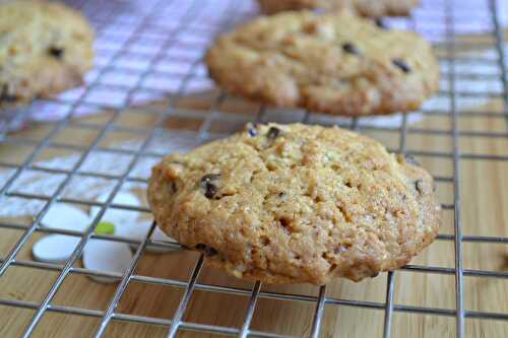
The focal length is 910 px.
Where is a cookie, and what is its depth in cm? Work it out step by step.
Location: (297, 205)
Opposite edges: (148, 195), (437, 213)
Size in pixels = sqrt((437 - 148)^2 + (213 - 195)^2) = 290 px
Physical size: about 7.5 cm
Distance = focal length * physical size / size in pixels = 910 * 7.5 / 290 = 23.5 cm
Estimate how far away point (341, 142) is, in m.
0.257
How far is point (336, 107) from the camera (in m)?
0.294
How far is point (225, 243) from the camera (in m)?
0.226
